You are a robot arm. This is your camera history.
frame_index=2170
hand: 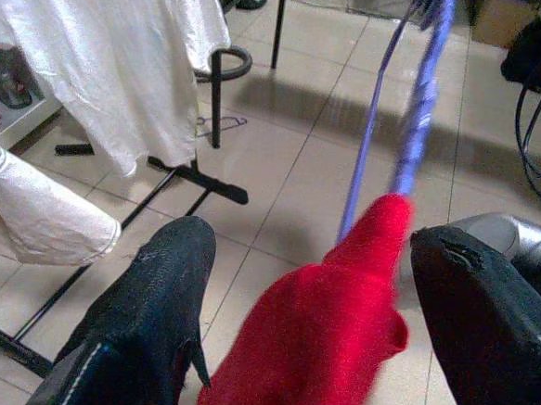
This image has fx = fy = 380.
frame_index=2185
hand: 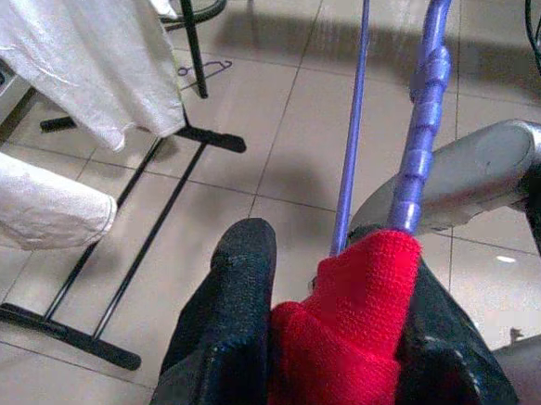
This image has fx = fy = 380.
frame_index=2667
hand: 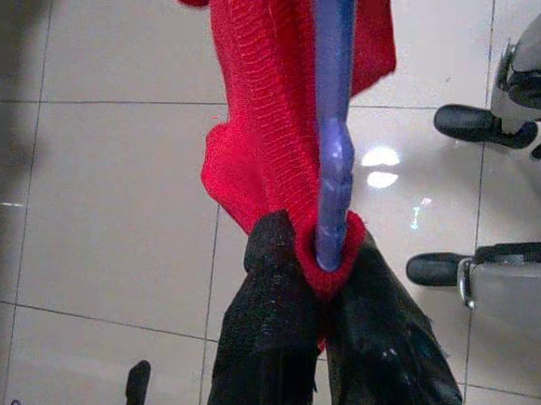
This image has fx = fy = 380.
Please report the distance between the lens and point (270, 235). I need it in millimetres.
73 mm
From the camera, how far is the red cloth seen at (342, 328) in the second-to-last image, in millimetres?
60 mm
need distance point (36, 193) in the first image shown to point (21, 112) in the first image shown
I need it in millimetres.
977 mm
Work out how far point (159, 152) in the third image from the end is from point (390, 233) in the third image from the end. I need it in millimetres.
930 mm
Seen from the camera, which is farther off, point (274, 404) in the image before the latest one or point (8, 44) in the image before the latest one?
Point (8, 44) in the image before the latest one
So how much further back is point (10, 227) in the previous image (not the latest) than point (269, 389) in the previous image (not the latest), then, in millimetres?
471 mm
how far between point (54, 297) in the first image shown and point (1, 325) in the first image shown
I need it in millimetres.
124 mm
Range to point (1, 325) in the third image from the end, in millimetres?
940 mm
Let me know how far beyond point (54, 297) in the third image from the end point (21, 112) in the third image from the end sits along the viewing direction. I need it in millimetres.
295 mm
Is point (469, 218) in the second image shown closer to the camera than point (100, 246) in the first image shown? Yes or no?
Yes
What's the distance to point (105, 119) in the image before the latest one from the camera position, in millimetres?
875 mm
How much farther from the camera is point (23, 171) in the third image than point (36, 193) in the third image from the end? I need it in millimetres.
490 mm
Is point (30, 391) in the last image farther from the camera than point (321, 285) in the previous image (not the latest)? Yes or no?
Yes
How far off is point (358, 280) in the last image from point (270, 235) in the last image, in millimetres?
19 mm
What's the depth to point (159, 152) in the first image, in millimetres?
967 mm
